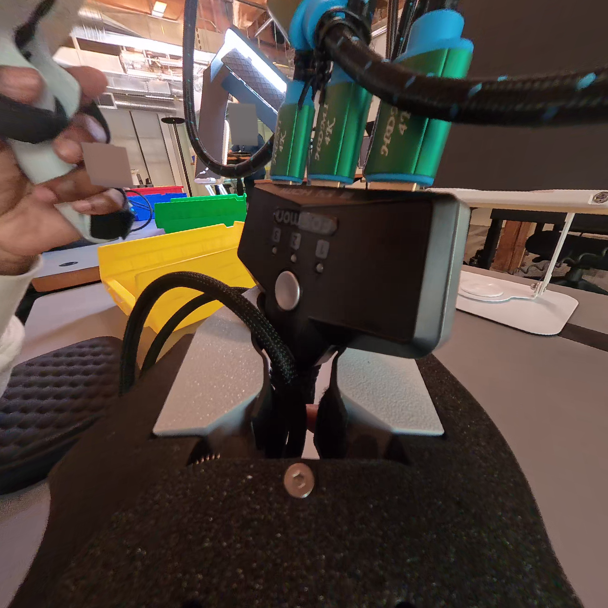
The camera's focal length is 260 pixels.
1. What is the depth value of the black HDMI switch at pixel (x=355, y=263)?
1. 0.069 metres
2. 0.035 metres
1. 0.069 metres
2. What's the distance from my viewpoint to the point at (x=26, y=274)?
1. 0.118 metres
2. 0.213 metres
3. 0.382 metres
2. 0.213 metres
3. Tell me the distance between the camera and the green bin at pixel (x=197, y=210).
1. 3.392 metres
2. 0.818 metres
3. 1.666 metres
2. 0.818 metres
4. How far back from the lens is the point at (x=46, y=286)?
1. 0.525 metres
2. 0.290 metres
1. 0.525 metres
